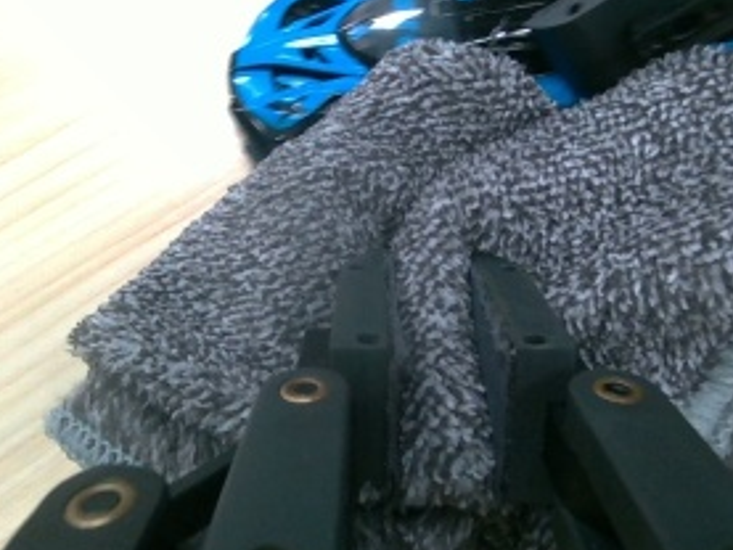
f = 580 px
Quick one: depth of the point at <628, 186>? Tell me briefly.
Depth: 8.8 centimeters.
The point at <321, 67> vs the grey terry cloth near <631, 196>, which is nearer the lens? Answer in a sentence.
The grey terry cloth near <631, 196> is nearer.
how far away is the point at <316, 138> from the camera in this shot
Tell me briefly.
10.0 centimeters from the camera.
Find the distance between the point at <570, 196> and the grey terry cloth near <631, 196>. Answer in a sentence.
I'd say 0.9 centimeters.
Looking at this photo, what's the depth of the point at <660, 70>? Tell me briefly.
11.2 centimeters.
